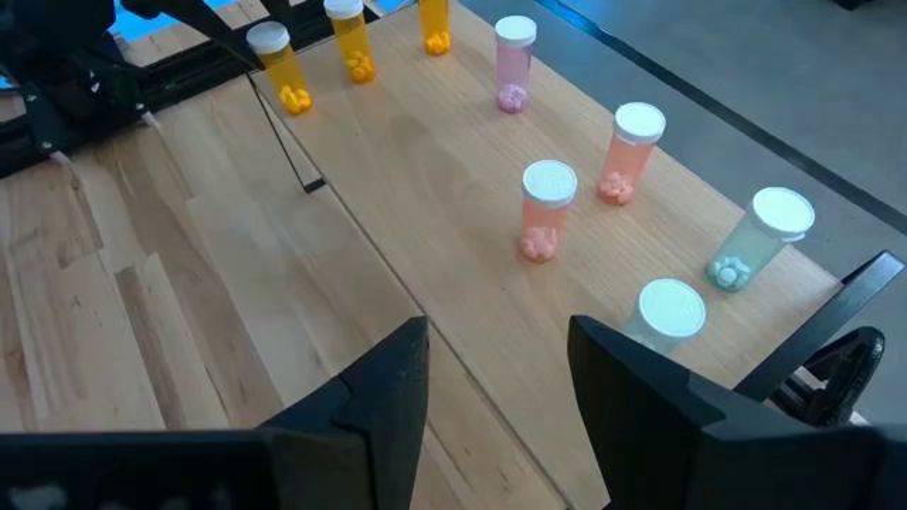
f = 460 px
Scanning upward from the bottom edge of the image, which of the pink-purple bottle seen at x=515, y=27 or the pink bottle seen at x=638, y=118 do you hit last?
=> the pink-purple bottle
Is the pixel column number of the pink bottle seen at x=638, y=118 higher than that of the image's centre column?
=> yes
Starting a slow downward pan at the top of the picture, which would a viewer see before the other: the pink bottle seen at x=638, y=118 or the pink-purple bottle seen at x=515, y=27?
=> the pink-purple bottle
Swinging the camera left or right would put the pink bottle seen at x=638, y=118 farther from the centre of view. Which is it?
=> left
